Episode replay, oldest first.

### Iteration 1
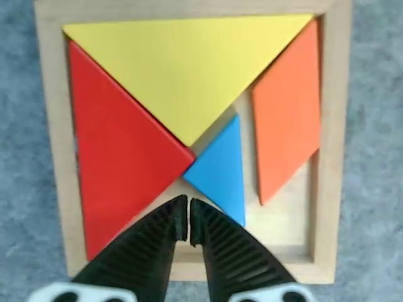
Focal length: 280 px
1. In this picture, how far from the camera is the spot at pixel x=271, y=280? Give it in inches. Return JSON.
{"result_in": 3.2}
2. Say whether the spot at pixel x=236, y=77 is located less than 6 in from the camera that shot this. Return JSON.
{"result": true}

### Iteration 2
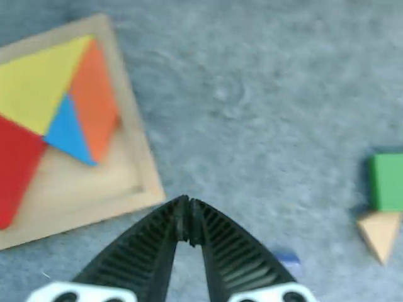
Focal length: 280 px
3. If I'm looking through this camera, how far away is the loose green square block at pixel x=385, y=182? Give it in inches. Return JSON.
{"result_in": 6.6}
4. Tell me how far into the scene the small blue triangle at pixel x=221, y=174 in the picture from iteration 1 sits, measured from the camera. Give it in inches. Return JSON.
{"result_in": 4.6}
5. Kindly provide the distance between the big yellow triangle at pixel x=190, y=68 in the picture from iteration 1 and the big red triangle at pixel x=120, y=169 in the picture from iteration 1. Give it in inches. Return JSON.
{"result_in": 2.0}
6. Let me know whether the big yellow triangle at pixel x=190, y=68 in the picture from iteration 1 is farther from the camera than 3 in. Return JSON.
{"result": true}
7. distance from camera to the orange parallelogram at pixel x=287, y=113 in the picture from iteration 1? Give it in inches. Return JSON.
{"result_in": 4.4}
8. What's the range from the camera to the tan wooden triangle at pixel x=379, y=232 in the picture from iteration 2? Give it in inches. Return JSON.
{"result_in": 6.9}
